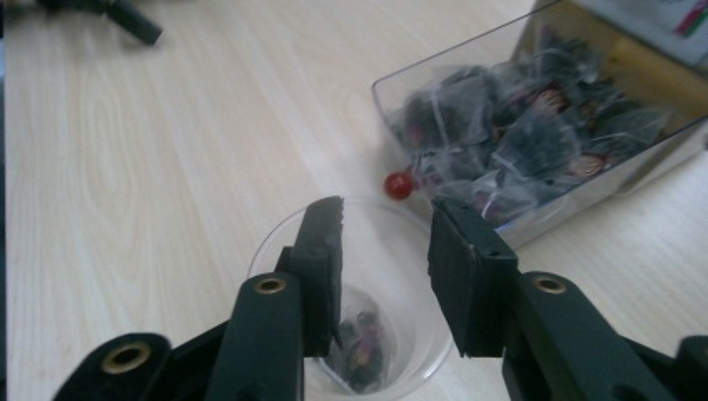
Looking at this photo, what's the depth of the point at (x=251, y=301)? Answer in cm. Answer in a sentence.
I'd estimate 6.5 centimeters.
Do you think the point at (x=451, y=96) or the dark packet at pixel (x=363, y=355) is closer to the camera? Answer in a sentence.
That would be the dark packet at pixel (x=363, y=355).
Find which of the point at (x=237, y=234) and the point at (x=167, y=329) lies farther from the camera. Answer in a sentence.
That would be the point at (x=237, y=234).
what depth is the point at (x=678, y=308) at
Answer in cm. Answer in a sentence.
It's about 21.8 centimeters away.
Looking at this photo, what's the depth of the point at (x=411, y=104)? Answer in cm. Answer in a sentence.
It's about 22.7 centimeters away.
